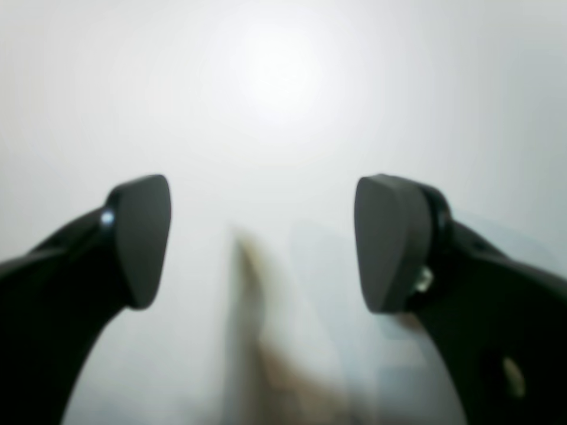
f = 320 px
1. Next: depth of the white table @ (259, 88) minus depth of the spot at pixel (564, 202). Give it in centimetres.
About 3.4 cm further away.
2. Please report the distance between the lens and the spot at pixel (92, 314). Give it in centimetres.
I'd estimate 7.1 cm.
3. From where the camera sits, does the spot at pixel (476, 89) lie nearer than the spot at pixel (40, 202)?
yes
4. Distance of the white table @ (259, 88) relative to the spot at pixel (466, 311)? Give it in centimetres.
About 14.8 cm.
